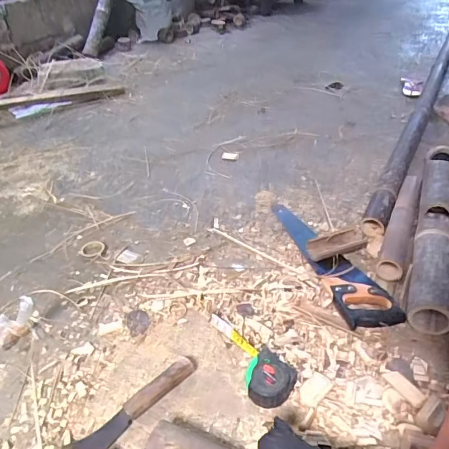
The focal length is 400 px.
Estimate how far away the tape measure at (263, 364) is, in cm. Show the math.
Edges: (209, 320), (294, 387)
Real size ≈ 19.6 cm
Apparent size = √((294 - 209)² + (387 - 320)²) = 108 px
Depth = focal length · real size / apparent size = 400 · 19.6 / 108 = 72.6 cm
